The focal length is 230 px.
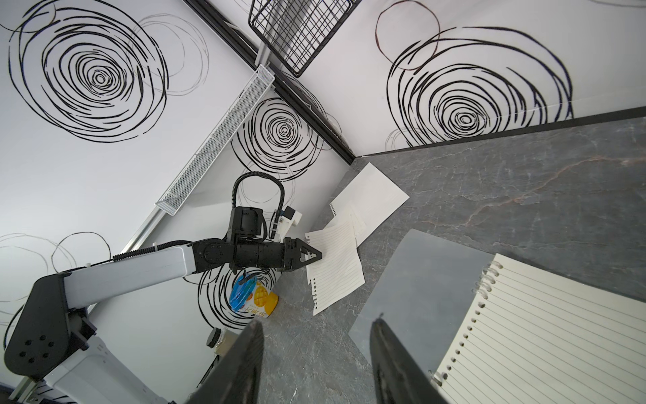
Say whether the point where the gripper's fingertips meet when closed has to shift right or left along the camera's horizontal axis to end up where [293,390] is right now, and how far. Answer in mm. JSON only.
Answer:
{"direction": "left", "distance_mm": 43}

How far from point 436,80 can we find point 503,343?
1.323ft

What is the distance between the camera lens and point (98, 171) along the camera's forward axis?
0.584 meters

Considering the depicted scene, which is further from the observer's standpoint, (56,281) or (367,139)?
(367,139)

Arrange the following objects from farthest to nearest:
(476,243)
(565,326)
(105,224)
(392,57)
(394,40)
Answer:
(105,224) → (392,57) → (394,40) → (476,243) → (565,326)

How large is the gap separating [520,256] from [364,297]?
0.234m

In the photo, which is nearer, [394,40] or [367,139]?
[394,40]

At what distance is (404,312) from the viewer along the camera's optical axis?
337 millimetres

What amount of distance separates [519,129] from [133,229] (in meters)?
0.897

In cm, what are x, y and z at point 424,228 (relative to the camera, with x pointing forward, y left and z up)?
(39.6, -19.0, -4.4)

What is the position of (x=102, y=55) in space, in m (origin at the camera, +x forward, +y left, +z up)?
(0.574, 0.545, 0.346)

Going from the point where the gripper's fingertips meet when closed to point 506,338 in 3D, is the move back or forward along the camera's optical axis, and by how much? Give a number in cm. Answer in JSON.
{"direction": "forward", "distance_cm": 13.9}

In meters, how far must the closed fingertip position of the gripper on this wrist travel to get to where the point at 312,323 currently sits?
0.428

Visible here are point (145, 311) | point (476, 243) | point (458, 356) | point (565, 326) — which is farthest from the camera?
point (145, 311)

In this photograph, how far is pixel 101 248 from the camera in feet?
1.956

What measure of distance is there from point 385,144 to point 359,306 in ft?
1.480

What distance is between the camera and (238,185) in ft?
2.295

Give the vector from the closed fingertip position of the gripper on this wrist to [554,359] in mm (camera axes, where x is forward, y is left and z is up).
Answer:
(107, -214, -82)

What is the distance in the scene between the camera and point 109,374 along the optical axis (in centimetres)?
36.5

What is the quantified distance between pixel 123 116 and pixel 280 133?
424 millimetres

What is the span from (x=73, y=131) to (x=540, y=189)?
946 mm

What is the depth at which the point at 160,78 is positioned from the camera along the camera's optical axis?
2.047 feet

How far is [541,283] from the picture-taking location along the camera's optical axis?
0.236 metres

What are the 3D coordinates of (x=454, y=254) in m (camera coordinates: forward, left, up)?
(0.329, -0.201, -0.072)

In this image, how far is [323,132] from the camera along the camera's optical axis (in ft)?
2.649

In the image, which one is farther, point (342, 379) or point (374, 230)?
point (374, 230)

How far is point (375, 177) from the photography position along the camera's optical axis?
0.616m
